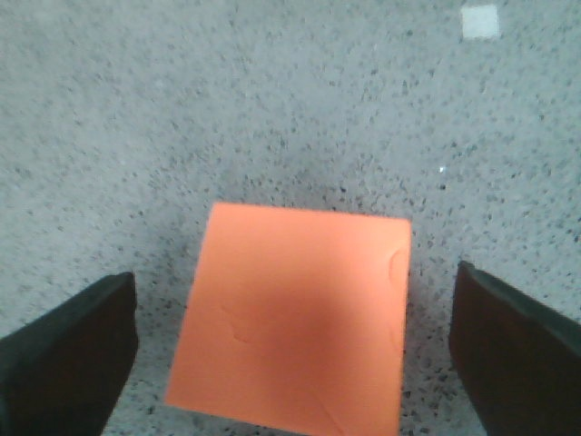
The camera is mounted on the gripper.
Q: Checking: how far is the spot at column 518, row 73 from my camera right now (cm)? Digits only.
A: 20.0
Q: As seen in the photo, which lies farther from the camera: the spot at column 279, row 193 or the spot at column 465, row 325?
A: spot at column 279, row 193
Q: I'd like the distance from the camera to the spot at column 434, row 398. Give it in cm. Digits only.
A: 16.3
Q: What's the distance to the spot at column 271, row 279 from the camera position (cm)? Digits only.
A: 12.8
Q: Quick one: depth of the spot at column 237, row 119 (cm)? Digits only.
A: 22.1
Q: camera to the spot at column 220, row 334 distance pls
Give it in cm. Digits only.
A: 12.5
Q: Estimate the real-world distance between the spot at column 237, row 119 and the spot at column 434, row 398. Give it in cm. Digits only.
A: 14.8
